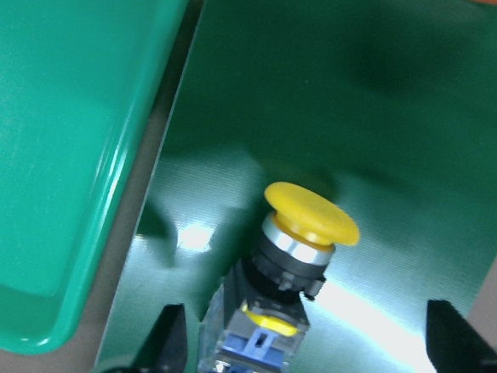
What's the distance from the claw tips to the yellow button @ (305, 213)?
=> 4.6 centimeters.
